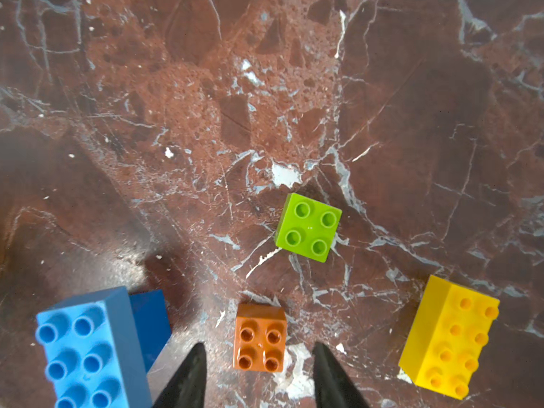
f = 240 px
### what is distance of the long light-blue lego brick at [86, 334] to the camera
(in centimeters) Tell me briefly.
Maybe 10.5 centimetres.

### Work out how far left or right the small green brick at [307, 225] is from the claw. (in centimeters) Answer in a sentence.
I'd say 2.8 centimetres to the right.

### does the small orange brick at [260, 322] fall within 3 centimetres of gripper tips
(yes/no)
No.

### How deep is the yellow brick at [457, 313] relative to the fingertips, in the gripper's pointing direction? (in centimeters) Answer in a sentence.
It's 4.5 centimetres.

### What's the left-right separation from the fingertips to the long light-blue lego brick at [86, 334]? (in centimeters) Answer in a sentence.
That's 7.6 centimetres to the left.

### Q: lateral offset of the yellow brick at [457, 313] from the end effector's fingertips. (in centimeters) Answer in a sentence.
My estimate is 12.1 centimetres to the right.

### fingertips to the small green brick at [307, 225], forward component along the gripper's pointing direction only? (in centimeters) Tell me briefly.
6.4 centimetres from the fingertips.

